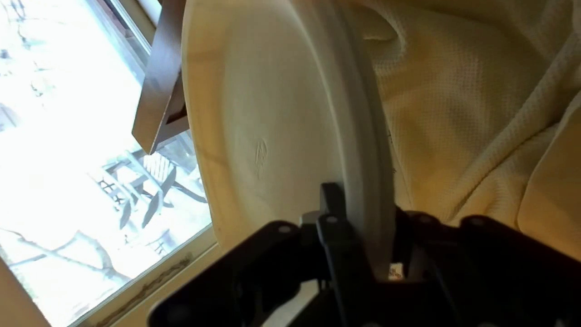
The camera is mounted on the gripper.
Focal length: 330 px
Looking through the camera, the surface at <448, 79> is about 35.5 cm away.
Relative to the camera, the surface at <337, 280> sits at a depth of 8.7 cm.
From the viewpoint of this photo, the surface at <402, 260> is 11.8 cm away.
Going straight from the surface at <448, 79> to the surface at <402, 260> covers 29.7 cm.
